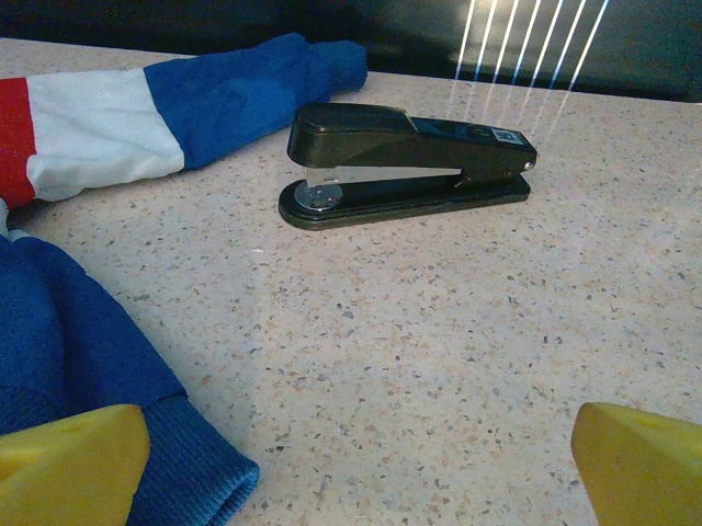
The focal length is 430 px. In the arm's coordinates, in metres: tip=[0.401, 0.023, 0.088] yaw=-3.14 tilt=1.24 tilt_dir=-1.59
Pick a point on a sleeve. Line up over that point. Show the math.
Sleeve: pixel (165, 104)
Where the gripper would land: (344, 522)
Offset right in the picture ≈ -0.136 m
Offset up in the picture ≈ 0.262 m
Picture right, in the arm's axes = (cos(yaw), sin(yaw)) = (cos(-3.14), sin(-3.14)) = (-1.000, -0.002)
Picture up, in the arm's axes = (-sin(yaw), cos(yaw)) = (0.002, -1.000)
Move = offset right × picture right + offset up × picture up = -0.136 × (-1.000, -0.002) + 0.262 × (0.002, -1.000) = (0.137, -0.262) m
New position = tip + move = (0.401, 0.023) + (0.137, -0.262) = (0.538, -0.239) m
Length of the move = √(0.137² + (-0.262)²) = 0.296 m
Already lined up (within 0.02 m)? 0.296 ≥ 0.02, so no
